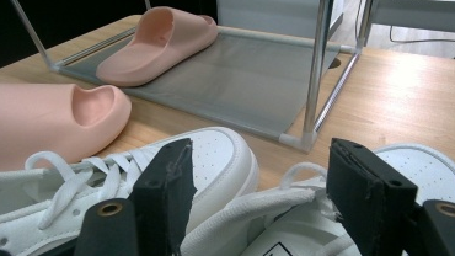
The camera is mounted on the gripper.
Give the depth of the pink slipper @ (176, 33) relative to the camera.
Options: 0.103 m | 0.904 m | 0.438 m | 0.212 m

0.438 m

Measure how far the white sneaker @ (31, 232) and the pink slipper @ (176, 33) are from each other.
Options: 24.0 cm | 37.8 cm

37.8 cm

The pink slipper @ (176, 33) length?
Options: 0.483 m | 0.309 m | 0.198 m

0.198 m

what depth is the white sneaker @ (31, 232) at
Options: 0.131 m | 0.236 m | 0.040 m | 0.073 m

0.131 m

